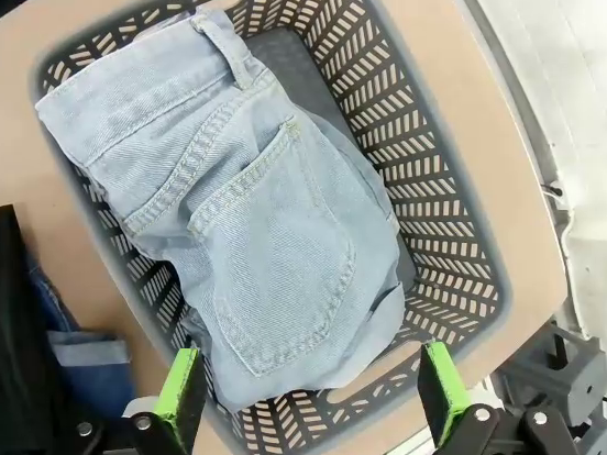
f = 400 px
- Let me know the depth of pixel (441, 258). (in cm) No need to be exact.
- Maybe 33 cm.
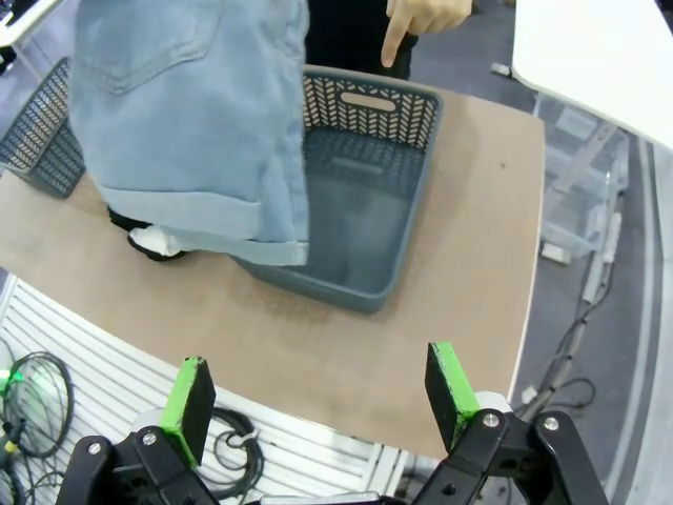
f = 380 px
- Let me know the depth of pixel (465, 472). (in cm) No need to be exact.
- Maybe 8 cm.
